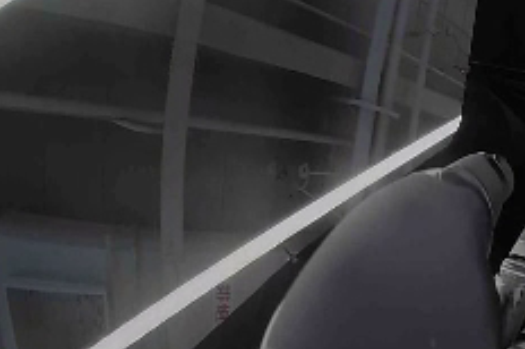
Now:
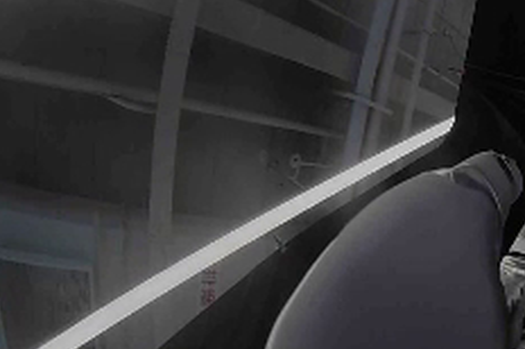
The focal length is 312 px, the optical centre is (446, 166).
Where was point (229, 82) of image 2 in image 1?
[234, 97]
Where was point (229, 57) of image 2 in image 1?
[233, 72]
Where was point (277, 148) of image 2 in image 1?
[285, 159]
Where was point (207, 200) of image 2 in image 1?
[217, 216]
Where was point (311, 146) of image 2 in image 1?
[318, 155]
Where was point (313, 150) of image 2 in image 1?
[321, 159]
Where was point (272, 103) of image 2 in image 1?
[278, 114]
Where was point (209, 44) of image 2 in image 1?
[212, 60]
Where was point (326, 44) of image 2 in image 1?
[330, 52]
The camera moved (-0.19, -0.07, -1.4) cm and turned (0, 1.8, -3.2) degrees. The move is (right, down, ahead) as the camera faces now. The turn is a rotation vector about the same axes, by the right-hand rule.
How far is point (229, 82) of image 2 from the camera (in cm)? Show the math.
Same point in image 1: (234, 97)
Lens distortion: too large to triangulate
Depth by eye ~ 173.4 cm
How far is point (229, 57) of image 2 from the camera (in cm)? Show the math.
Same point in image 1: (233, 72)
Lens distortion: too large to triangulate
Depth by eye ~ 169.0 cm
